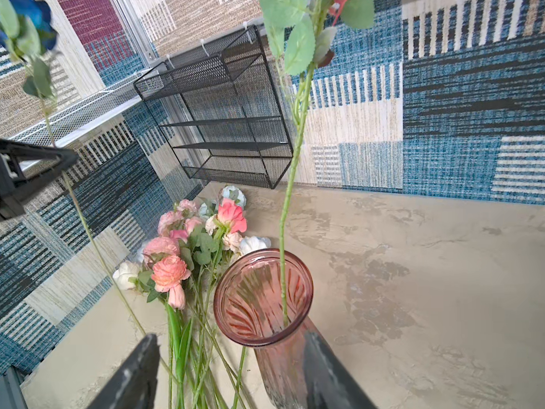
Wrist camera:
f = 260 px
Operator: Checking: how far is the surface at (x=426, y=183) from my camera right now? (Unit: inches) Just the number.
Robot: 23.8
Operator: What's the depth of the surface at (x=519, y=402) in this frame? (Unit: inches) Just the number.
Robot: 13.0
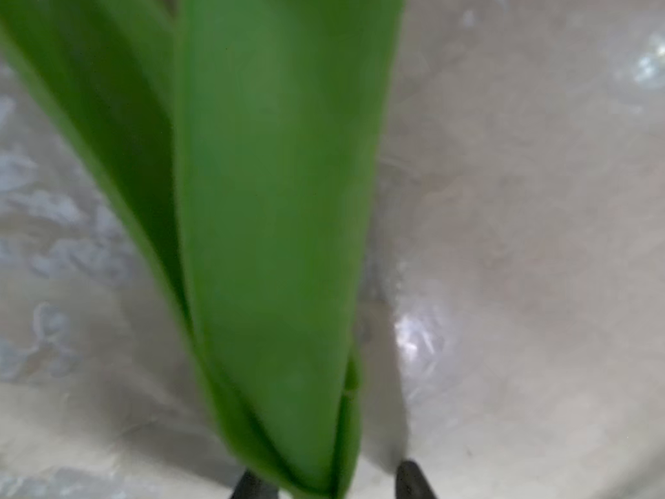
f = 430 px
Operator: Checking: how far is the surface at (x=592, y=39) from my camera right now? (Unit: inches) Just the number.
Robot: 2.3
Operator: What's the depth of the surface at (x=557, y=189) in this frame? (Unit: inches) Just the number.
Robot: 2.7
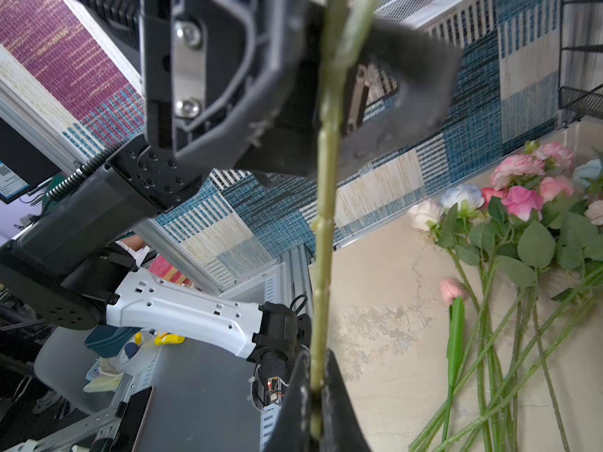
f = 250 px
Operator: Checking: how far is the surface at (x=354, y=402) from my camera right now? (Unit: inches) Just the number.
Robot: 15.7
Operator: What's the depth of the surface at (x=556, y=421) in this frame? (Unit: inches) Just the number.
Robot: 10.8
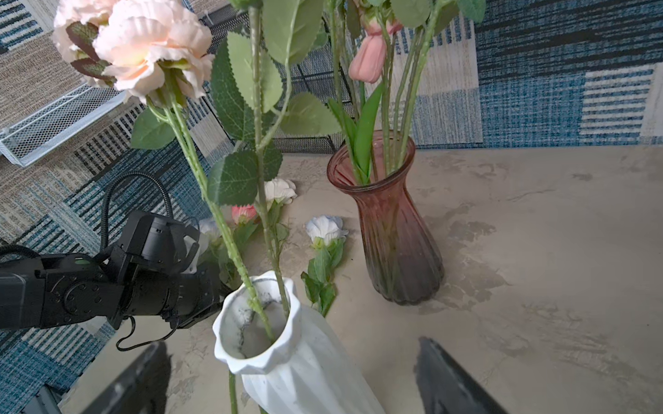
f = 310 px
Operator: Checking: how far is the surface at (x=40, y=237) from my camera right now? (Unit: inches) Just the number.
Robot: 21.6
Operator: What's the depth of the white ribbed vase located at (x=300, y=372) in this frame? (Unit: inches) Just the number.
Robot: 8.7
